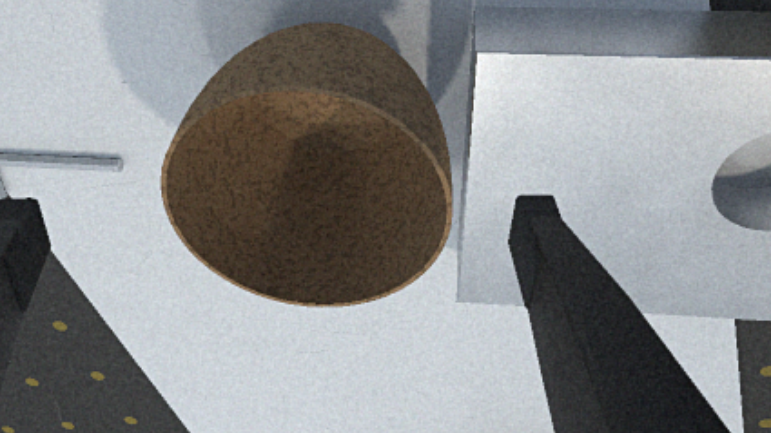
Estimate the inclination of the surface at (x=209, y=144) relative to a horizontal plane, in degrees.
about 76°
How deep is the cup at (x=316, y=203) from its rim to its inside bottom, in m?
about 0.052 meters
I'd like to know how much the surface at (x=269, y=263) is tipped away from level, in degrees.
about 87°
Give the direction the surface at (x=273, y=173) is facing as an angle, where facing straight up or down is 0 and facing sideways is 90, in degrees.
about 67°
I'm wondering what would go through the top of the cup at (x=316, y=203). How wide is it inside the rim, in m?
about 0.070 meters
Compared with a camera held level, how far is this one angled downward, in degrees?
about 47°
